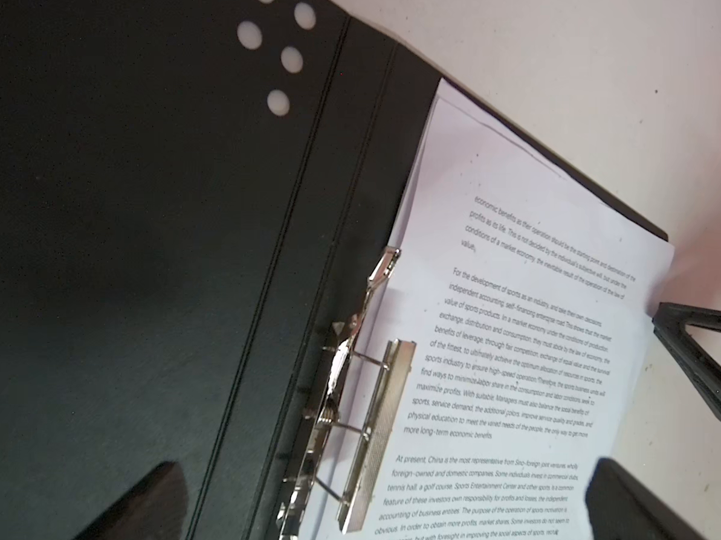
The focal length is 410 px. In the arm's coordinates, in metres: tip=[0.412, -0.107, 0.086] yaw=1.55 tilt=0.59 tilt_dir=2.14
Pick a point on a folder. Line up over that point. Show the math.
Folder: at (104, 189)
Going straight down, the gripper lands at: (282, 376)
Offset right in the picture: about -0.051 m
Offset up in the picture: about 0.065 m
Picture right, in the arm's axes = (cos(yaw), sin(yaw)) = (cos(1.55), sin(1.55)) = (0.021, 1.000)
Picture up, in the arm's axes = (-sin(yaw), cos(yaw)) = (-1.000, 0.021)
Move = offset right * picture right + offset up * picture up = -0.051 * (0.021, 1.000) + 0.065 * (-1.000, 0.021) = (-0.066, -0.050) m
Goal = tip + move = (0.412, -0.107) + (-0.066, -0.050) = (0.346, -0.157) m
Length of the move = sqrt((-0.066)^2 + (-0.050)^2) = 0.083 m
Lined up already (within 0.02 m)? 0.083 >= 0.02, so no
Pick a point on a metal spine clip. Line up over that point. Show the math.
Metal spine clip: at (321, 418)
Going straight down, the gripper lands at: (282, 376)
Offset right in the picture: about 0.012 m
Offset up in the picture: about -0.016 m
Picture right, in the arm's axes = (cos(yaw), sin(yaw)) = (cos(1.55), sin(1.55)) = (0.021, 1.000)
Picture up, in the arm's axes = (-sin(yaw), cos(yaw)) = (-1.000, 0.021)
Move = offset right * picture right + offset up * picture up = 0.012 * (0.021, 1.000) + (-0.016) * (-1.000, 0.021) = (0.016, 0.012) m
Goal = tip + move = (0.412, -0.107) + (0.016, 0.012) = (0.428, -0.095) m
Length of the move = sqrt(0.016^2 + 0.012^2) = 0.02000 m
Lined up already (within 0.02 m)? 0.02000 >= 0.02, so no
